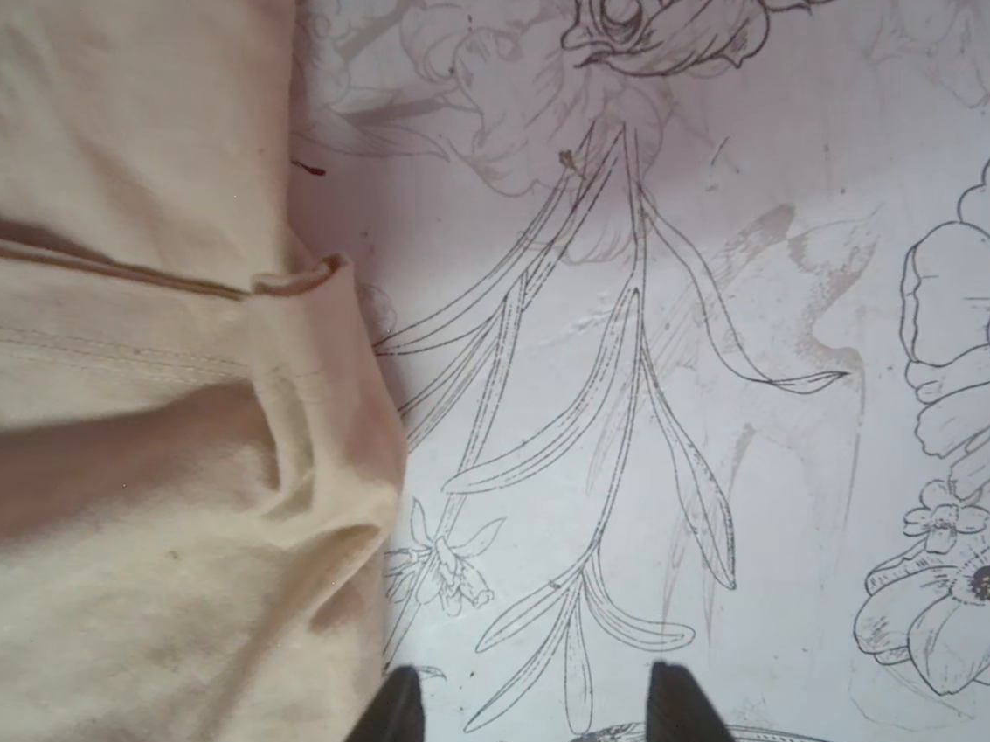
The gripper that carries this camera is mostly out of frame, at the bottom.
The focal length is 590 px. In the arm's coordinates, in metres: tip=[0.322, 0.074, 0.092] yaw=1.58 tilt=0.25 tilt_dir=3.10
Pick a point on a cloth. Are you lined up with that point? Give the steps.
Cloth: at (62, 437)
Going straight down, the gripper lands at: (541, 485)
Error right in the image ~ -0.121 m
Error up in the image ~ 0.022 m
Image right, in the arm's axes = (cos(yaw), sin(yaw)) = (cos(1.58), sin(1.58)) = (-0.009, 1.000)
Image up, in the arm's axes = (-sin(yaw), cos(yaw)) = (-1.000, -0.009)
Move = error right * image right + error up * image up = -0.121 * (-0.009, 1.000) + 0.022 * (-1.000, -0.009) = (-0.021, -0.121) m
New position = tip + move = (0.322, 0.074) + (-0.021, -0.121) = (0.301, -0.047) m
Distance to move = sqrt((-0.021)**2 + (-0.121)**2) = 0.123 m
Lined up (within 0.02 m)? 0.123 >= 0.02, so no
